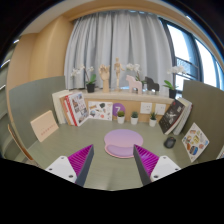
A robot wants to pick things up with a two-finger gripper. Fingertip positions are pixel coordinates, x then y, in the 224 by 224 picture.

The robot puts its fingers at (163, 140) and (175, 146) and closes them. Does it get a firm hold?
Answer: Yes

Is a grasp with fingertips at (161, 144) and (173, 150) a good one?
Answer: No

